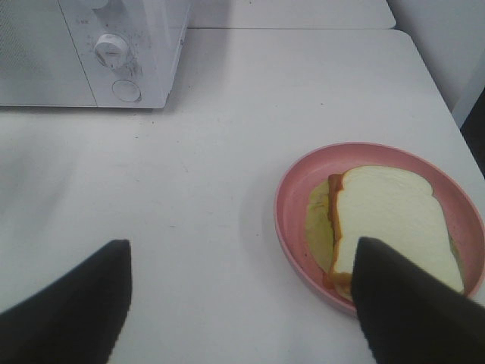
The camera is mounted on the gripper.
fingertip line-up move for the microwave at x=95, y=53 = 16.4cm left, then 3.8cm up
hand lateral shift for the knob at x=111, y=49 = 14.3cm left
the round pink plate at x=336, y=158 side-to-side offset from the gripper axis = 12.0cm right
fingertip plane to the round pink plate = 32.5cm
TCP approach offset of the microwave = 36.4cm
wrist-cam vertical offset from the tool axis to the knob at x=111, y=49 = 4.2cm up
